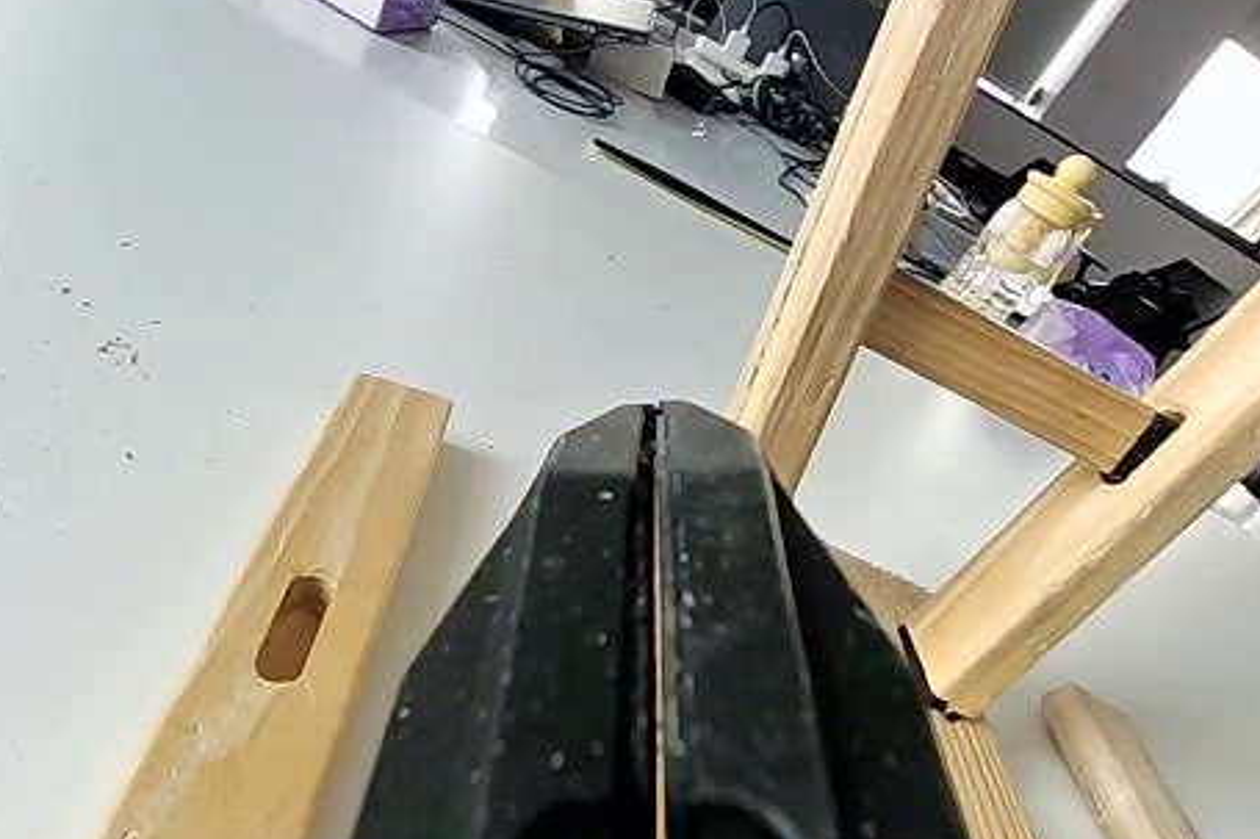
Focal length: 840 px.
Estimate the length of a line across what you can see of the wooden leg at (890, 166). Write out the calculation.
Physical size ≈ 2.7 cm
Edge pixels: (835, 144), (928, 181)
Size in pixels = sqrt((928 - 835)^2 + (181 - 144)^2) = 100 px
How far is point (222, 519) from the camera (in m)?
0.228
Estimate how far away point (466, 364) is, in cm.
34.7
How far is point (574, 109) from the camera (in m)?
0.771
